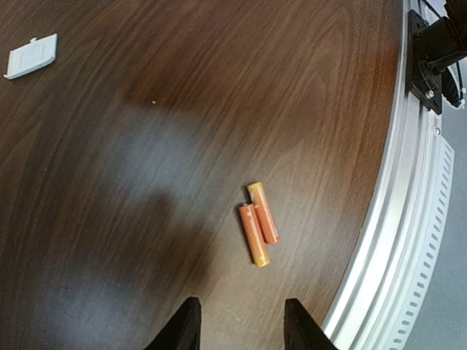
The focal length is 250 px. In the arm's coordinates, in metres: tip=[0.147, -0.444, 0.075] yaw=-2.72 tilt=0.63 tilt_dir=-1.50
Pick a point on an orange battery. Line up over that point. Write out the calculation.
Orange battery: at (246, 211)
Spot straight below the gripper: (218, 275)
Error right in the image ~ 0.018 m
Error up in the image ~ 0.045 m
Image right, in the arm's axes = (cos(yaw), sin(yaw)) = (cos(-2.72), sin(-2.72)) = (-0.912, -0.409)
Image up, in the arm's axes = (-sin(yaw), cos(yaw)) = (0.409, -0.912)
Move = error right * image right + error up * image up = 0.018 * (-0.912, -0.409) + 0.045 * (0.409, -0.912) = (0.002, -0.048) m
Goal = tip + move = (0.147, -0.444) + (0.002, -0.048) = (0.149, -0.492) m
Distance to move = sqrt(0.002**2 + (-0.048)**2) = 0.048 m
Already lined up (within 0.02 m)? 0.048 >= 0.02, so no
